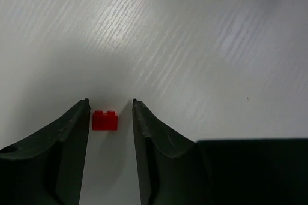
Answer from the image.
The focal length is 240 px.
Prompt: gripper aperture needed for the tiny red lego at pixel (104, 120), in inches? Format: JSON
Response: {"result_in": 0.6}

